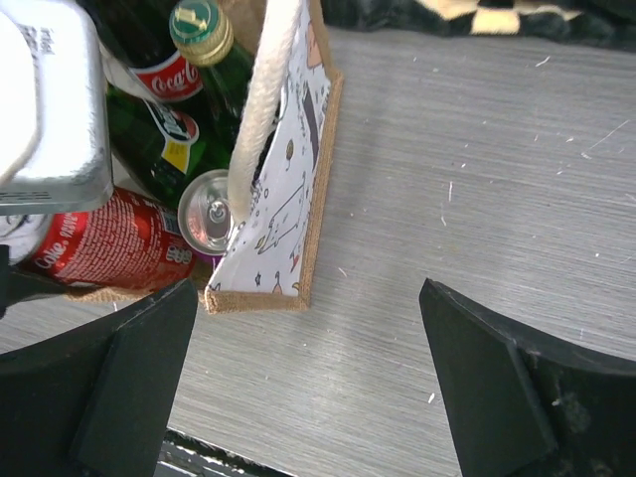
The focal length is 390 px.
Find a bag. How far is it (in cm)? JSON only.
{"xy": [263, 272], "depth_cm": 24.7}
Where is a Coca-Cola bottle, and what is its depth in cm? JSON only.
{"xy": [133, 30], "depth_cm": 20.5}
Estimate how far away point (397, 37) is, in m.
0.357
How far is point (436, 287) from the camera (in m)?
0.134
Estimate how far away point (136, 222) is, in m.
0.228
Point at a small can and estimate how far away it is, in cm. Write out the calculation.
Position in the image: (206, 223)
Edge pixels: (199, 176), (211, 264)
Apparent size = √((211 − 199)² + (264 − 176)²) = 89 px
Actual size ≈ 5.7 cm
Depth = focal length × actual size ÷ apparent size = 390 × 5.7 ÷ 89 = 25.0 cm
